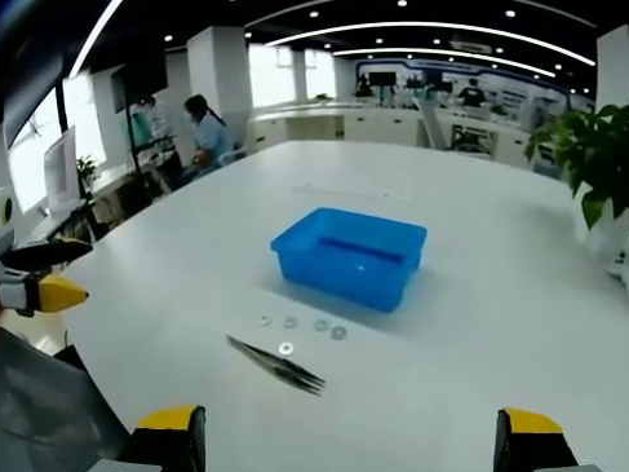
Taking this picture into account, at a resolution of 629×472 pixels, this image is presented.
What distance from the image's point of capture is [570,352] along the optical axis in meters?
0.19

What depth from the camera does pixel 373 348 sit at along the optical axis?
251mm

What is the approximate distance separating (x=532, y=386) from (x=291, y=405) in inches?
9.34

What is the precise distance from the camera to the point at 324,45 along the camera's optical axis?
507.3 centimetres

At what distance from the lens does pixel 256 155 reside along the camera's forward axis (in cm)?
107.2

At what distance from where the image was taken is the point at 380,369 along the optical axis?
22.8cm

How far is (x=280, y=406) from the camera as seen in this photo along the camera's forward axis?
20.7cm

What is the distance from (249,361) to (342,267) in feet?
0.47

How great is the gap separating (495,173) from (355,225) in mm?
610

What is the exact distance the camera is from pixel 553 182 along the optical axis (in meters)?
0.67

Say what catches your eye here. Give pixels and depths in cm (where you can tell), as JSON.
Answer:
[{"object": "potted plant", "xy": [616, 162]}, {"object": "tweezers", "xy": [277, 362], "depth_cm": 25.0}]

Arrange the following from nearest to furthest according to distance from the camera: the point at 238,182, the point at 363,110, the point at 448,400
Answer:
the point at 448,400 → the point at 238,182 → the point at 363,110

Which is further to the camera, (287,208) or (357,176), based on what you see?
(357,176)

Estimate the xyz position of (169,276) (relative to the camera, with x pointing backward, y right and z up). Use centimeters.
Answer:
(-40.9, -24.3, -5.8)

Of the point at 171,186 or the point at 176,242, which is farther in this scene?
the point at 171,186

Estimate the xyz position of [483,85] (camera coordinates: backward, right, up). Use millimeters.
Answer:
(-4064, 3146, 3146)

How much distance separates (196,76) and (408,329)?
4132 millimetres

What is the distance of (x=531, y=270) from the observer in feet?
1.04
